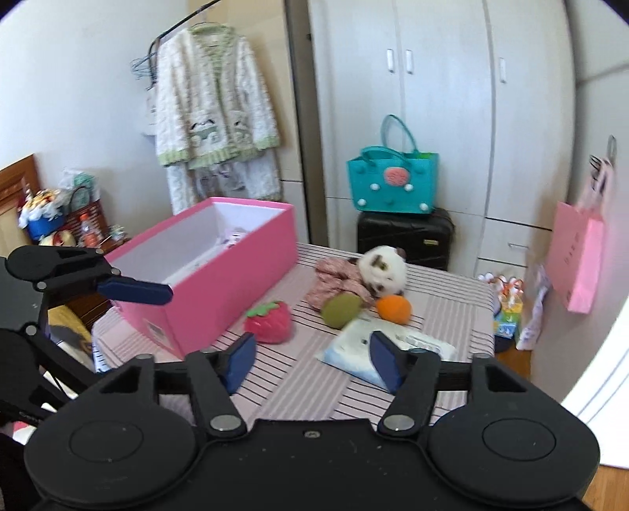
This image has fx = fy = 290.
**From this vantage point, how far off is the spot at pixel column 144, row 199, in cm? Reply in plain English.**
The camera sees the spot at pixel column 144, row 199 at a depth of 150.1 cm.

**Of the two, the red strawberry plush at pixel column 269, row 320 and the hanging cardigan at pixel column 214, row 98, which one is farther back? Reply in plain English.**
Of the pair the red strawberry plush at pixel column 269, row 320 and the hanging cardigan at pixel column 214, row 98, the one farther out is the hanging cardigan.

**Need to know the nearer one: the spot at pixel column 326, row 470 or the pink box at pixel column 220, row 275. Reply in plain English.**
Looking at the spot at pixel column 326, row 470 and the pink box at pixel column 220, row 275, what sits nearer the lens is the spot at pixel column 326, row 470.

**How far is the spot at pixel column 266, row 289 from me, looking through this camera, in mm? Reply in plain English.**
The depth of the spot at pixel column 266, row 289 is 471 mm.

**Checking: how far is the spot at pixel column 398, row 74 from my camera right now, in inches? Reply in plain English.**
The depth of the spot at pixel column 398, row 74 is 34.8 in.

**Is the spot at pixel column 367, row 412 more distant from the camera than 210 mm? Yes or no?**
Yes.

